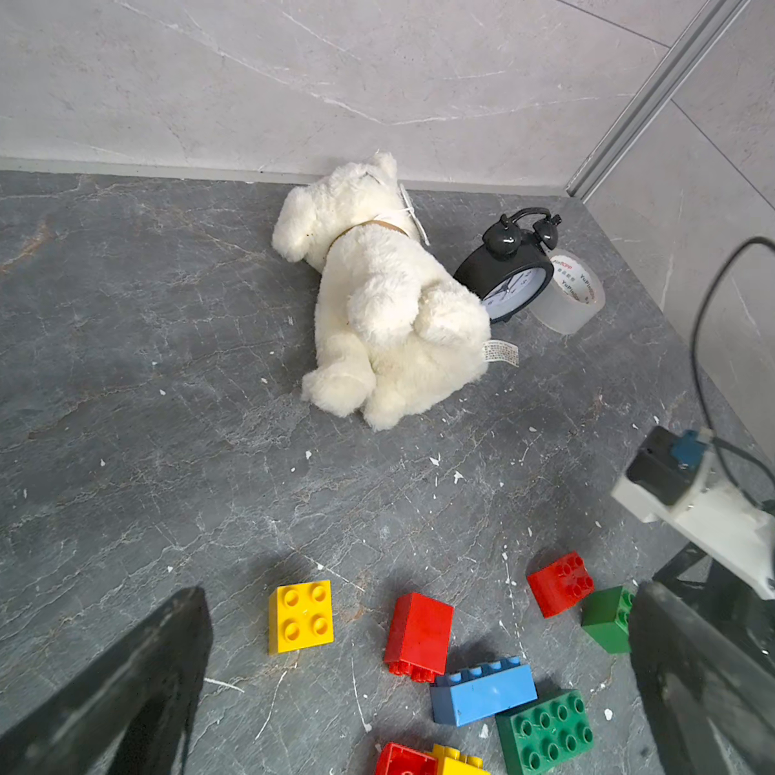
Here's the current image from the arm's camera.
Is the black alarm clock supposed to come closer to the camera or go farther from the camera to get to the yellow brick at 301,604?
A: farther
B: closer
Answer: B
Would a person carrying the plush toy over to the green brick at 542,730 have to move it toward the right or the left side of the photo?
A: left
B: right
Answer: B
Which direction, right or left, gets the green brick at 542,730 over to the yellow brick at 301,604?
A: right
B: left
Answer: B
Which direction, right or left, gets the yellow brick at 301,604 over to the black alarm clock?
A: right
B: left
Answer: A
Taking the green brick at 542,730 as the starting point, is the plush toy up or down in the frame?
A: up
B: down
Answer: A
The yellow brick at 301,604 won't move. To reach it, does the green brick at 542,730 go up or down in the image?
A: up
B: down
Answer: A
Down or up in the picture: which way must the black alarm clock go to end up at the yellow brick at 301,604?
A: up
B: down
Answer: B
